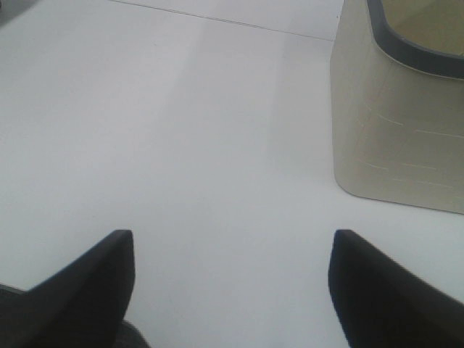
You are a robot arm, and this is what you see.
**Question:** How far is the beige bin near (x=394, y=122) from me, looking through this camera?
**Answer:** 34.0 cm

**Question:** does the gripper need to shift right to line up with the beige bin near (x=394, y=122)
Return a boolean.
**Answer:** True

